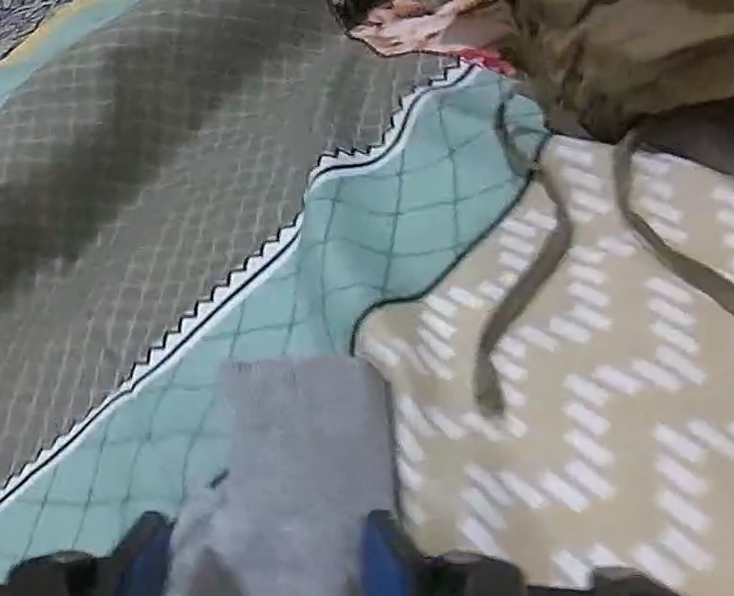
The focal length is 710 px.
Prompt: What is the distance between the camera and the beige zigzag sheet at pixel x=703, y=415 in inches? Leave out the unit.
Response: 6.3

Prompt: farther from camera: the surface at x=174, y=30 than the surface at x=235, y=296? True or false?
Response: true

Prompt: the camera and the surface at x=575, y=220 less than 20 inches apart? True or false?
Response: true

